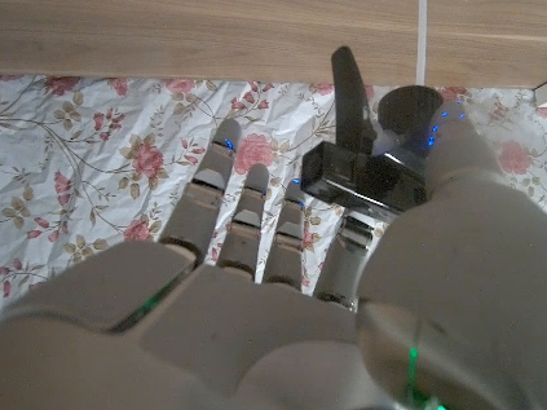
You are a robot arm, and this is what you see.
- From the camera's viewpoint, is the tube at [423, 26] closer in than pixel [83, 87]?
A) Yes
B) No
- A)
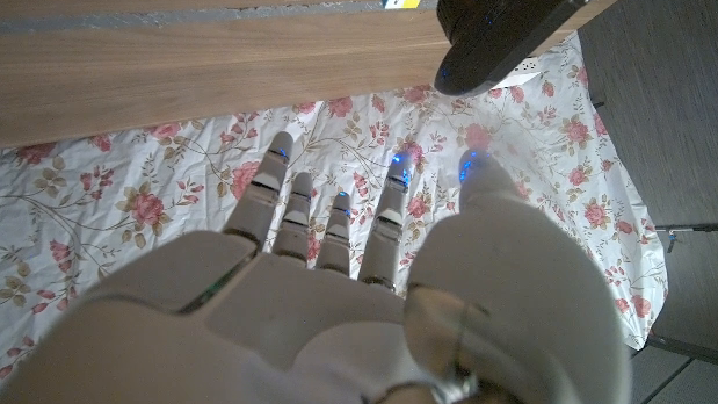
- From the camera's viewpoint, is pixel [174, 85] closer in than the flowery curtain at [131, 201]?
A) No
B) Yes
- B)
